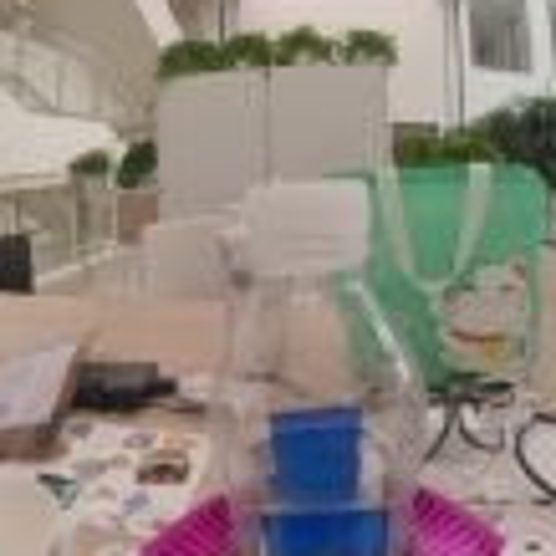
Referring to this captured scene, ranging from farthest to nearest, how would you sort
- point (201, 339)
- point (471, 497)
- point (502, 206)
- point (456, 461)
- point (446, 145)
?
point (446, 145) > point (201, 339) > point (502, 206) > point (456, 461) > point (471, 497)

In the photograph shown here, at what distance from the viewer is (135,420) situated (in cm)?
45.1

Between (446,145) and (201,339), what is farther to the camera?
(446,145)

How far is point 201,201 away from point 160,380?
2.482 metres

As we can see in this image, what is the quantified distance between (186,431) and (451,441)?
265 millimetres

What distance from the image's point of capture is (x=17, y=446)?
0.367m

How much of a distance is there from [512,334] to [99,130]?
5.661 meters

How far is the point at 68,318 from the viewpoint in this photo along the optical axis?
0.820 m

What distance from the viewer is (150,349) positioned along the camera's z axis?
2.166ft

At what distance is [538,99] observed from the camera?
3.486 metres

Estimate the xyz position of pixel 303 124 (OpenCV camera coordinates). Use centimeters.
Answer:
(14.4, -96.8, 269.8)

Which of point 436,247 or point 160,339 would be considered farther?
point 160,339

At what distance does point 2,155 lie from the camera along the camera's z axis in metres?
3.632

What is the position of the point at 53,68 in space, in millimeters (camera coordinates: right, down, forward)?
(-2590, -2386, 4152)

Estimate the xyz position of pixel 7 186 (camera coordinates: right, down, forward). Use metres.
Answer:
(-2.689, -0.940, 3.735)

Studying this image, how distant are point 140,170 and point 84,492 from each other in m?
3.073

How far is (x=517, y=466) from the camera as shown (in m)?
0.330

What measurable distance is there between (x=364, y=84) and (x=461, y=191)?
2440mm

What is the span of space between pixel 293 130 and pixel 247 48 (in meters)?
0.704

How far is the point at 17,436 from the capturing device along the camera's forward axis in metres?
0.382

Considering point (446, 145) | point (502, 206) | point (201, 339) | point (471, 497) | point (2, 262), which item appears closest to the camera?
point (471, 497)

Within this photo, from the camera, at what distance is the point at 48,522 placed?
19.3cm

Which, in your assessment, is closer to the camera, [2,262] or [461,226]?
[461,226]
